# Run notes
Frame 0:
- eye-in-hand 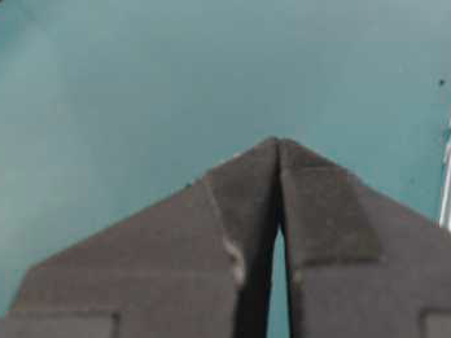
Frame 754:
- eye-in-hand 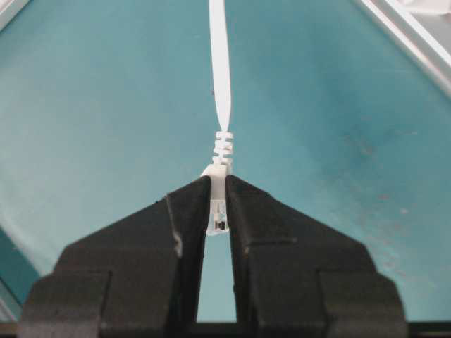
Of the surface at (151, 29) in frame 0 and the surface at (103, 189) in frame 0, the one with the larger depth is the surface at (151, 29) in frame 0.
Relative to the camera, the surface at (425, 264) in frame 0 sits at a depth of 0.085 m.
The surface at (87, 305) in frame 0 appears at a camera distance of 0.080 m.
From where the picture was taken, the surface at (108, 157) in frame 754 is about 0.248 m away.
